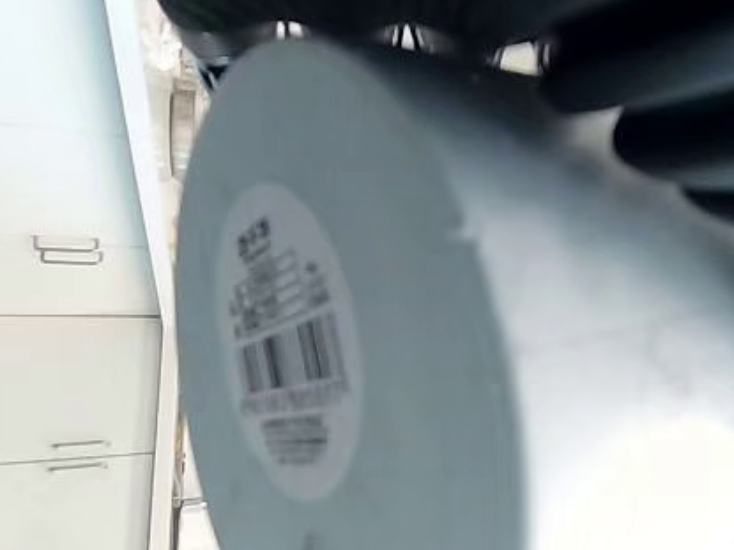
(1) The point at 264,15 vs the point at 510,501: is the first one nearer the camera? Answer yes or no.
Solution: no
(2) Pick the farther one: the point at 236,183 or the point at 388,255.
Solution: the point at 236,183
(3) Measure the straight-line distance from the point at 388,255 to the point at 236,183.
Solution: 1.4 inches
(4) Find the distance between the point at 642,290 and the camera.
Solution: 2.2 inches
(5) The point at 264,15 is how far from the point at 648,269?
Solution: 2.4 inches
